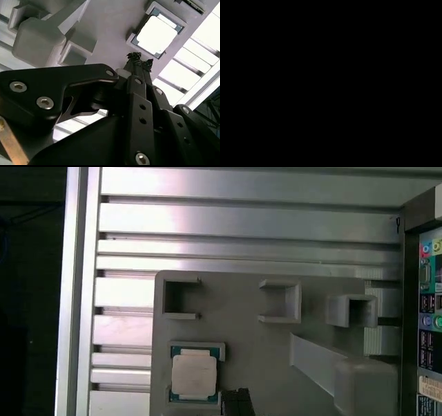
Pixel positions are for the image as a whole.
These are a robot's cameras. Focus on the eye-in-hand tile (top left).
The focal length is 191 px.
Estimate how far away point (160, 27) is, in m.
0.244
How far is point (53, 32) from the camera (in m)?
0.129
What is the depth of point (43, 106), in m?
0.072
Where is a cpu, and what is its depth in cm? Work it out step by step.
Position in the image: (158, 34)
Endpoints: (145, 51), (168, 18)
Apparent span = √((168 − 145)² + (51 − 18)²) = 40 px
Physical span ≈ 5.2 cm
Distance = focal length × physical span ÷ apparent span = 191 × 5.2 ÷ 40 = 24.8 cm
